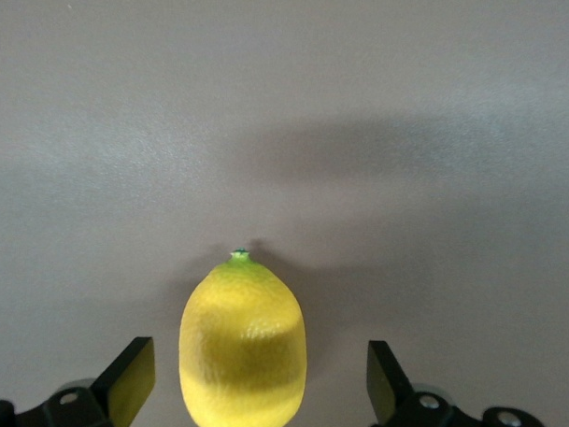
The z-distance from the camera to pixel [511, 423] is 0.093 m.
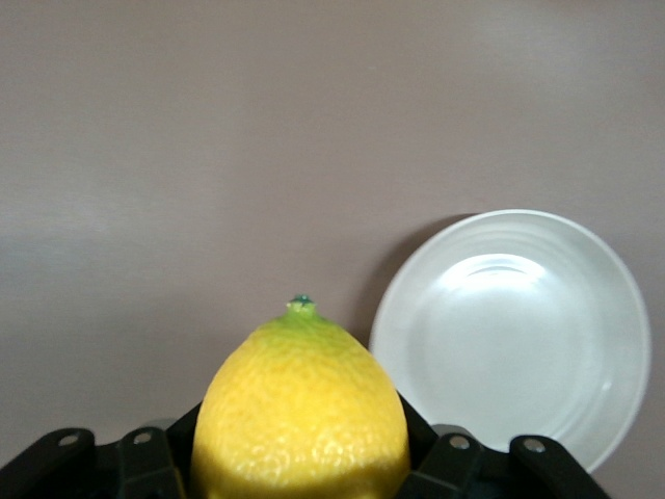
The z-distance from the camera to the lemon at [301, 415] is 0.096 m.
